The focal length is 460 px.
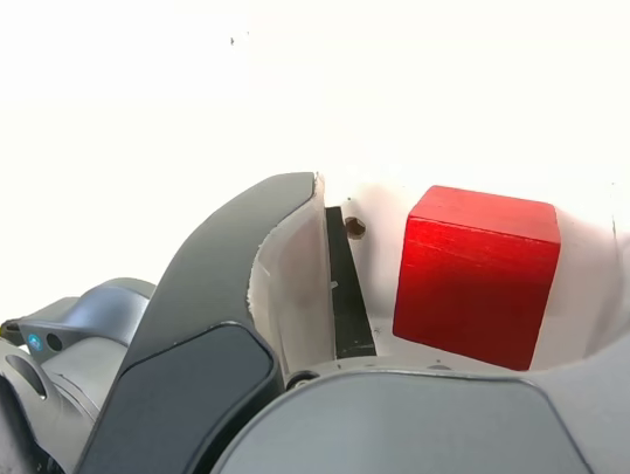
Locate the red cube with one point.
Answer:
[477, 275]

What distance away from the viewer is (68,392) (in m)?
0.20

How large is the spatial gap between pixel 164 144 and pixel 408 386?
0.589ft

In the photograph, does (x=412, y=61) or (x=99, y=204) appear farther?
(x=99, y=204)

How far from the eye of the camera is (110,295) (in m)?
0.24

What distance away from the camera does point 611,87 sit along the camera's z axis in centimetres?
13.2

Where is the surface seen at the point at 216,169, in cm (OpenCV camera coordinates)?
(-4.3, -3.0, 19.9)

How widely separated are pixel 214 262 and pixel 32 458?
0.14 m

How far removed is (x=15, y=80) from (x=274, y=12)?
0.498 feet

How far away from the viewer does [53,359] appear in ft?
0.70

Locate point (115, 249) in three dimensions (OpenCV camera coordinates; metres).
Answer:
(-0.106, 0.007, 0.244)

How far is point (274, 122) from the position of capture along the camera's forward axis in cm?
18.1

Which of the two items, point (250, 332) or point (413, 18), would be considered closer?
point (250, 332)

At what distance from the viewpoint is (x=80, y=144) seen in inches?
8.98

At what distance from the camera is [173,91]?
19.5 cm

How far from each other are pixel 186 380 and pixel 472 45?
0.13 m

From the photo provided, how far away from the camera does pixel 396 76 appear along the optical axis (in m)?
0.16
